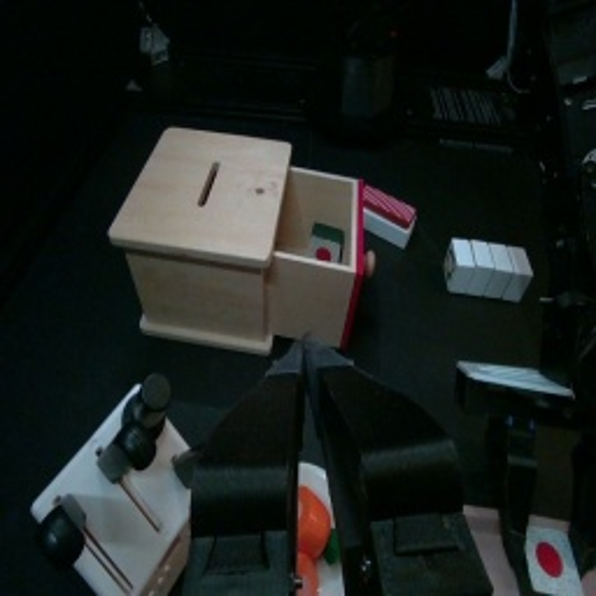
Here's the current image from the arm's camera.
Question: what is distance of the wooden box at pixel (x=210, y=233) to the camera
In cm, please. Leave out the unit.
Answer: 36.8

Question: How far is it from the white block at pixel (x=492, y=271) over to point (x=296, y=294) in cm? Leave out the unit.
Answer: 27.1

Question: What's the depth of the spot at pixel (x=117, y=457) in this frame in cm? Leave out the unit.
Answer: 23.2

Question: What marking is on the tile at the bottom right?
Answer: It has a red dot on a pale background.

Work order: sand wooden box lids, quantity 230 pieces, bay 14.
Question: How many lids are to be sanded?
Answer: The work order calls for 230 pieces.

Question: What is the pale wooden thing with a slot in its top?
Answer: A wooden box with a drawer

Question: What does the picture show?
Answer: A gripper points over a dark surface toward a wooden box with an open drawer, with white blocks, a white board with black knobs and some orange objects nearby.

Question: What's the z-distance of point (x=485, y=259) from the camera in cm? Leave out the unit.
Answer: 48.2

